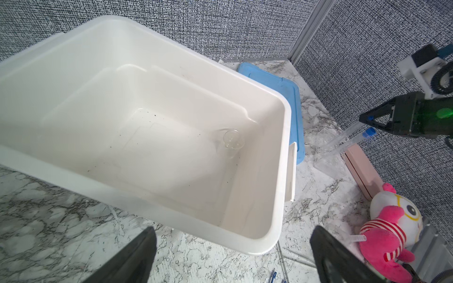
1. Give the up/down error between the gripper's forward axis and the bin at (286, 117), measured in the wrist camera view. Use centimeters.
The gripper's vertical error to the bin, expressed in its own frame, is 1.1 cm up.
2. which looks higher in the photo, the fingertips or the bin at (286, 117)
The bin at (286, 117) is higher in the photo.
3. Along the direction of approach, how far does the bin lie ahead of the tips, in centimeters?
Moving straight along its axis, the tool tip reaches the level of the bin after 18.4 cm.
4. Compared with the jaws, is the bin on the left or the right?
The side of the gripper that the bin is on is the right.
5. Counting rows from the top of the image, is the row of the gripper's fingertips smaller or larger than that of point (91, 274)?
The row number is smaller for the gripper's fingertips.
